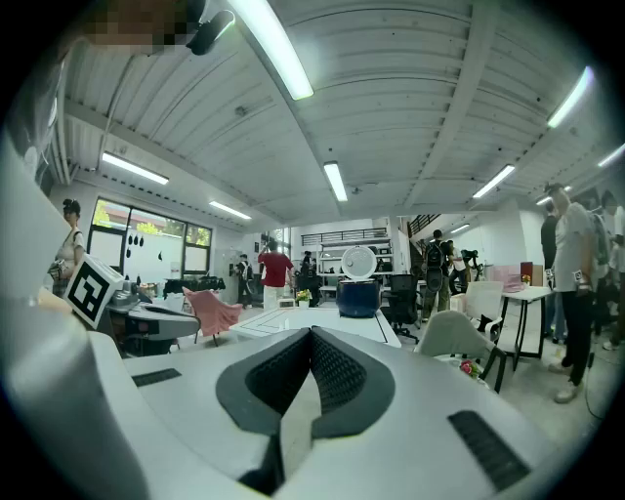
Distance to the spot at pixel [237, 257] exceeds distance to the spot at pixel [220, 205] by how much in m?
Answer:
1.97
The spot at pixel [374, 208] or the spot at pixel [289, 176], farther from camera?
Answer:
spot at pixel [374, 208]
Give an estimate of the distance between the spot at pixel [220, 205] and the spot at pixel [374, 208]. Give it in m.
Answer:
4.09
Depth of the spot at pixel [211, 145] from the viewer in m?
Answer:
1.62
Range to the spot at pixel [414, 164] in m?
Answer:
2.14
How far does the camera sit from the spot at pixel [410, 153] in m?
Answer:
1.90
